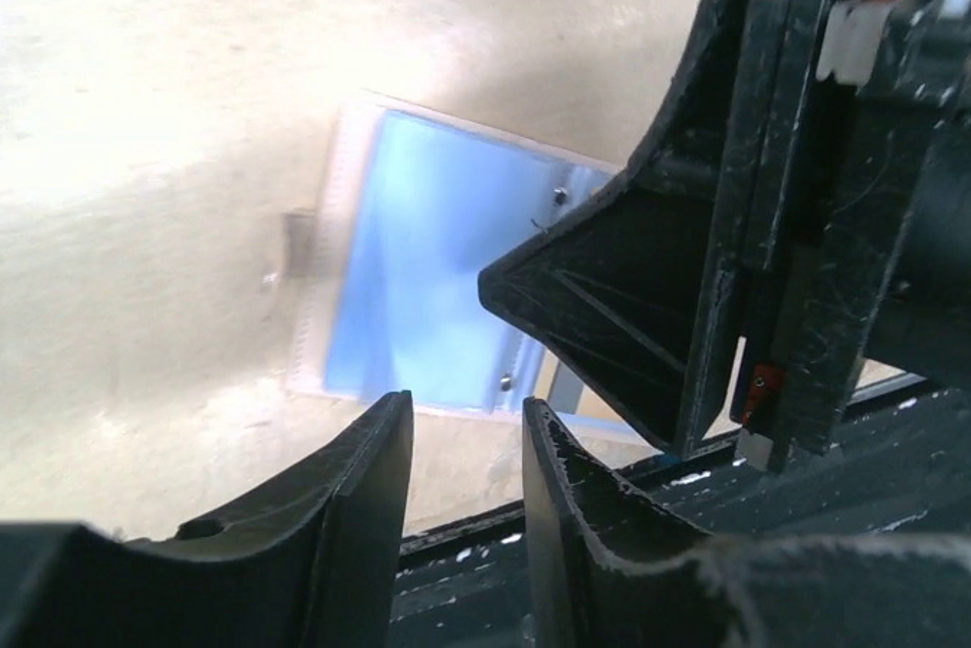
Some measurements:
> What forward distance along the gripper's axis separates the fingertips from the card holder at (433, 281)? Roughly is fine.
0.07 m
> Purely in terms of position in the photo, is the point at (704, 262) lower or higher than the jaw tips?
higher
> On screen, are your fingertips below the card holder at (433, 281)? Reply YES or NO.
YES
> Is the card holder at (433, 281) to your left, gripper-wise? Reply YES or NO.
YES
